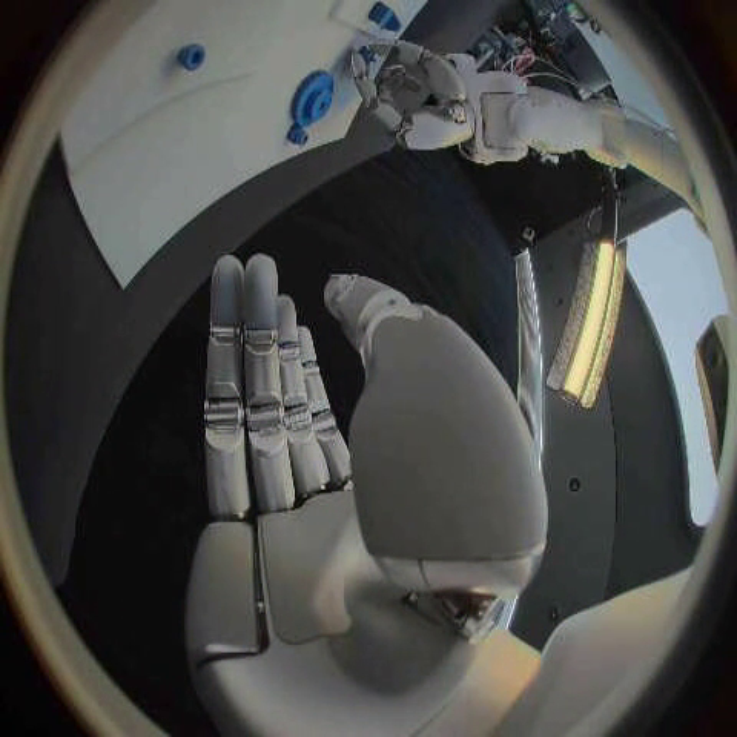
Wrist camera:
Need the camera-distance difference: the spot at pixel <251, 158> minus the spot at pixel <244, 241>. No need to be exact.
-12 cm.
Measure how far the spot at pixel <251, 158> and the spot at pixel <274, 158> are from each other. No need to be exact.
4 cm.
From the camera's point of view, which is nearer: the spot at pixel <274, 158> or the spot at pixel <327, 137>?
The spot at pixel <274, 158>.
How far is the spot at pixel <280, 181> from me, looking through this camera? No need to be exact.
27 cm.
